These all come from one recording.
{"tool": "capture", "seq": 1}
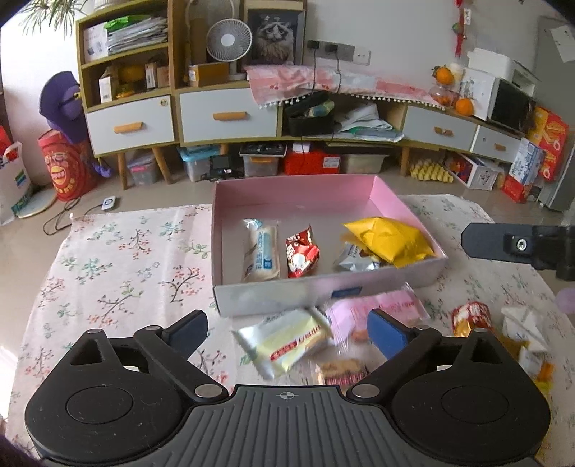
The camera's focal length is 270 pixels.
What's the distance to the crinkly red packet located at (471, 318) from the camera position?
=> 0.222 m.
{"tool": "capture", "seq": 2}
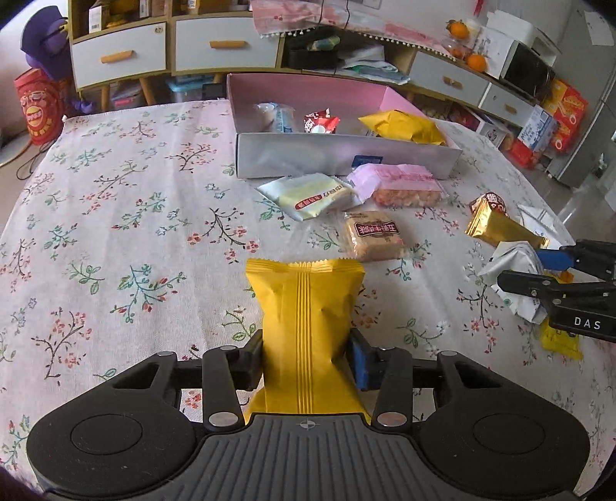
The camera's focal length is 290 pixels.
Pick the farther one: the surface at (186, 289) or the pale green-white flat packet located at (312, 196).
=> The pale green-white flat packet located at (312, 196), I'd say.
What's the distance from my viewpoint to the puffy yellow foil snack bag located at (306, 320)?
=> Estimated at 0.125 m.
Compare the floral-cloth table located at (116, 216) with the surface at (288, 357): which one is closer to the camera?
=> the surface at (288, 357)
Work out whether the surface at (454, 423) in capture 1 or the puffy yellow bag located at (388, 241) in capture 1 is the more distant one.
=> the puffy yellow bag located at (388, 241) in capture 1
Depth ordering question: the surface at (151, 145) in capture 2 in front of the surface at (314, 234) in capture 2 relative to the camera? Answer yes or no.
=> no
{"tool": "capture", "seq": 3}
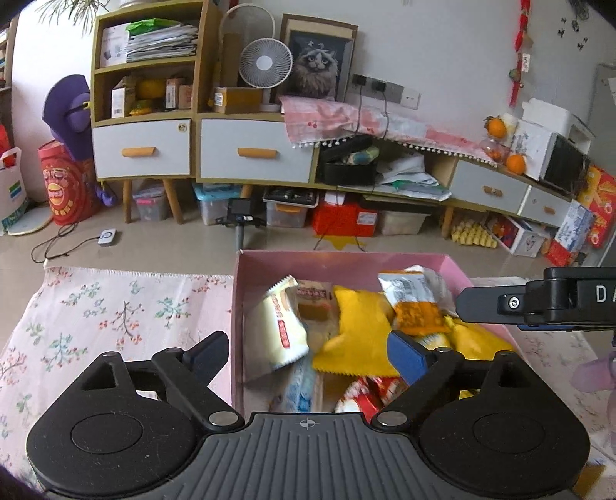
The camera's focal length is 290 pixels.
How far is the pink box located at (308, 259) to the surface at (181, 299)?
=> About 0.137 m, straight-line.
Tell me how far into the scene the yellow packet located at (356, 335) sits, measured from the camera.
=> Estimated at 0.203 m.
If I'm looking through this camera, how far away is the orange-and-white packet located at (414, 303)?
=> Maybe 0.231 m.
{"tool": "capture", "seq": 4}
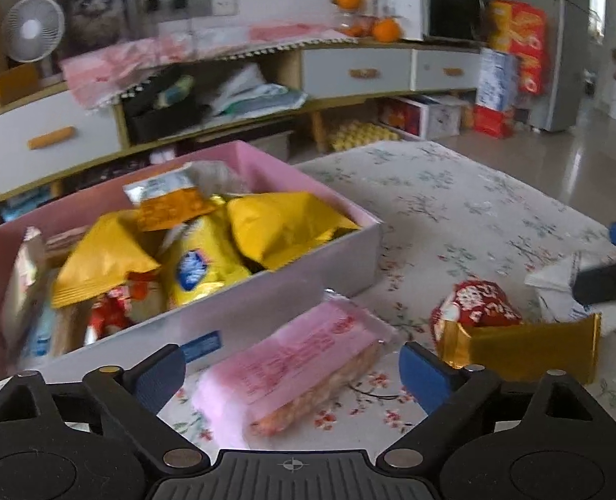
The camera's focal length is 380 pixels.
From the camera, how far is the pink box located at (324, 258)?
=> Somewhere near 0.198 m.
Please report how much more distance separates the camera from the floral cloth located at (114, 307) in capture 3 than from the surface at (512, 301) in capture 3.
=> 0.135 m more distance.
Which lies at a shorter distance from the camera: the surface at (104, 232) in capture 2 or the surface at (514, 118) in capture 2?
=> The surface at (104, 232) in capture 2, I think.
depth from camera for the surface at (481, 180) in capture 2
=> 0.346 m.
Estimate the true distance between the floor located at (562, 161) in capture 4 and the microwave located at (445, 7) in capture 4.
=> The distance is about 0.838 m.
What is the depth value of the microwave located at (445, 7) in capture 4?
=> Its depth is about 1.129 m.
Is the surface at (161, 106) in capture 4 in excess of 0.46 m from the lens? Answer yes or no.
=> yes
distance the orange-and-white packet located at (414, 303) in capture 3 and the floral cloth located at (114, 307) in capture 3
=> About 0.286 m.
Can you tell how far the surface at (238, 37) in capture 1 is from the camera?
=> Somewhere near 0.759 m.
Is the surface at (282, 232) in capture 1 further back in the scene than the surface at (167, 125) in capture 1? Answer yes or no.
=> no
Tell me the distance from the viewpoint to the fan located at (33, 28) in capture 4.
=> Roughly 0.642 m.
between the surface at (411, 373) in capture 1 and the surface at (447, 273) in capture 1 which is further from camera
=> The surface at (447, 273) in capture 1.
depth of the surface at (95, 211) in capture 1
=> 0.879 m, roughly.
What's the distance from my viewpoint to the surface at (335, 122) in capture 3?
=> The surface at (335, 122) in capture 3 sits about 0.815 m away.
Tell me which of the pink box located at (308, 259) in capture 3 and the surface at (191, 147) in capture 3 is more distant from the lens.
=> The surface at (191, 147) in capture 3 lies farther out.
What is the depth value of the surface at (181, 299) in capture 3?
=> Maybe 0.268 m.
